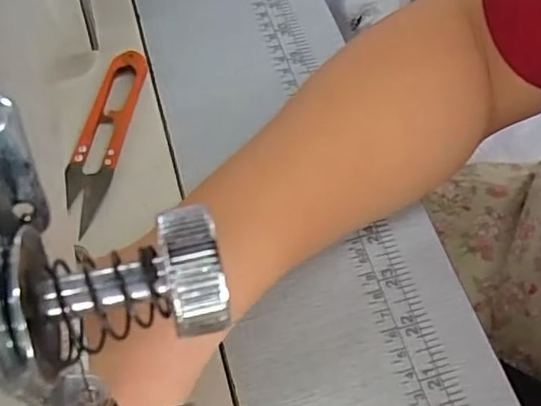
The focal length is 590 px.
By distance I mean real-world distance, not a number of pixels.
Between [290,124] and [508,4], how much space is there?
11.6 centimetres

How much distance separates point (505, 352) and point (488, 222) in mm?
108

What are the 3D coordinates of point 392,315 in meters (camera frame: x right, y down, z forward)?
(0.060, 0.055, 0.294)

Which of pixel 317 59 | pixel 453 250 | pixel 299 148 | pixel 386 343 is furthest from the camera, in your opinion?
pixel 453 250

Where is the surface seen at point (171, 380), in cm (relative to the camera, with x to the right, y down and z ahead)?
(-3.4, 6.1, 20.7)

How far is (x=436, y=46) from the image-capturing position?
0.273m

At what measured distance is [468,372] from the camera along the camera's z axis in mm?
283

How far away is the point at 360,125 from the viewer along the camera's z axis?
25.7cm

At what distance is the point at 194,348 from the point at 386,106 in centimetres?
13.1

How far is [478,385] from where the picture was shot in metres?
0.280

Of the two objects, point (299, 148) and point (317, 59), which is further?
point (317, 59)

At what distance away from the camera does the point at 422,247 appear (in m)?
0.314

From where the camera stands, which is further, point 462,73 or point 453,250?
point 453,250

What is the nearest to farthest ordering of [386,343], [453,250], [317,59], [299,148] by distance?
[299,148] → [386,343] → [317,59] → [453,250]

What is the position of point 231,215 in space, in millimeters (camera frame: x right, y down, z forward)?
(-15, 5, 234)

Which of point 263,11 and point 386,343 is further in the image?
point 263,11

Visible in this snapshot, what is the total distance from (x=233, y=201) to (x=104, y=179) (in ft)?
0.354

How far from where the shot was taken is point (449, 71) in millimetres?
265

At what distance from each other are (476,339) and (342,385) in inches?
2.77

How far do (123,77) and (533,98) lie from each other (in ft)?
0.757

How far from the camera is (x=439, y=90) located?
263mm

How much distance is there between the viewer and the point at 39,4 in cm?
19.4

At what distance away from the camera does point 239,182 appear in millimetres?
251
